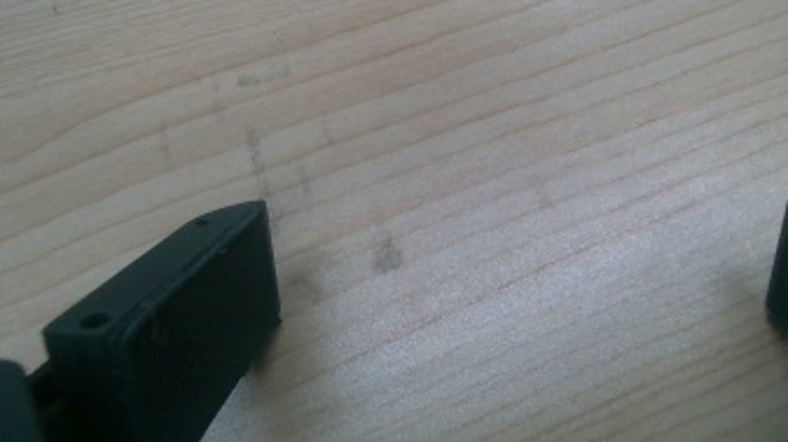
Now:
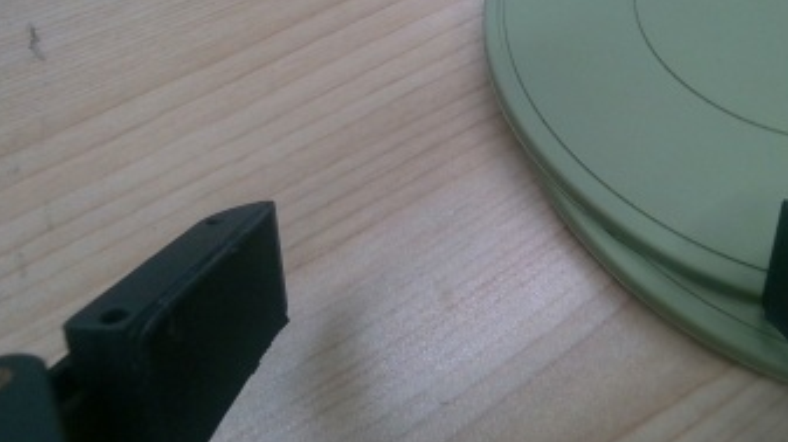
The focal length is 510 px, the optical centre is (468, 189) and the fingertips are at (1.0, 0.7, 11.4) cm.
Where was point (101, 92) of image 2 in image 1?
[369, 1]
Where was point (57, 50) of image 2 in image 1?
out of view
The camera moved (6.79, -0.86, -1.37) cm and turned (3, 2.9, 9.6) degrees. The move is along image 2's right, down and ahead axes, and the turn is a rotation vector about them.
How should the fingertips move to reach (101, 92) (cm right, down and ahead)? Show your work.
In image 1: (369, 1)
Lens distortion: small
Without the rotation = (369, 1) rotated by (-3, -2.9, -9.6) degrees = (316, 50)
Shift in x = 316 − 101 = 215 px
Pixels from centre = 316 − 468 = -152 px
Depth = (focal length × move right − pixels from centre × move ahead) ÷ shift = (510 × 6.79 − (-152) × (-1.37)) ÷ 215 = (3462.9 − 208.24) ÷ 215 = 3254.66 ÷ 215 = 15.1 cm
Right of the camera = (x − centre x) × depth ÷ focal length = (101 − 468) × 15.1 ÷ 510 = -10.9 cm
Down from the camera = (y − centre y) × depth ÷ focal length = (92 − 189) × 15.1 ÷ 510 = -2.9 cm
From the fingertips = (right, down, depth) − fingertips = (-10.9, -2.9, 15.1) − (1.0, 0.7, 11.4) = (-11.9, -3.6, 3.7) cm
Between the fingers? no
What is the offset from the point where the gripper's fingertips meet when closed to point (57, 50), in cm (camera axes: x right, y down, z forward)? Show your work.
In image 1: out of view, so can't triangulate
Depth ≈ 15.6 cm
Right of the camera = (x − centre x) × depth ÷ focal length = (57 − 468) × 15.6 ÷ 510 = -12.6 cm
Down from the camera = (y − centre y) × depth ÷ focal length = (50 − 189) × 15.6 ÷ 510 = -4.3 cm
From the fingertips = (right, down, depth) − fingertips = (-12.6, -4.3, 15.6) − (1.0, 0.7, 11.4) = (-13.6, -5.0, 4.2) cm
Between the fingers? no
